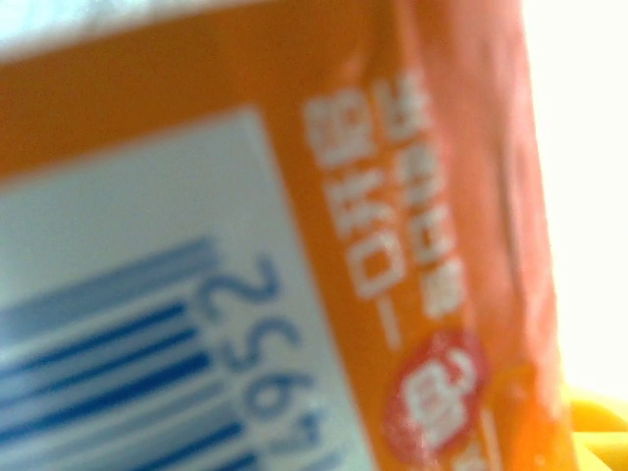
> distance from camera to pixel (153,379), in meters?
I'd estimate 0.041 m.
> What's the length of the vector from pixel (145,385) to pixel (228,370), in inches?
Somewhere around 0.3 in.
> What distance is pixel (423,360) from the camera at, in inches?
2.0 in.
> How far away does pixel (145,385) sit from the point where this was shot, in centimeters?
The camera is 4.1 cm from pixel (145,385).
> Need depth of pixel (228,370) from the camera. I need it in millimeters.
The depth is 43 mm.
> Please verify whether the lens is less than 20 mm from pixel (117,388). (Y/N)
N
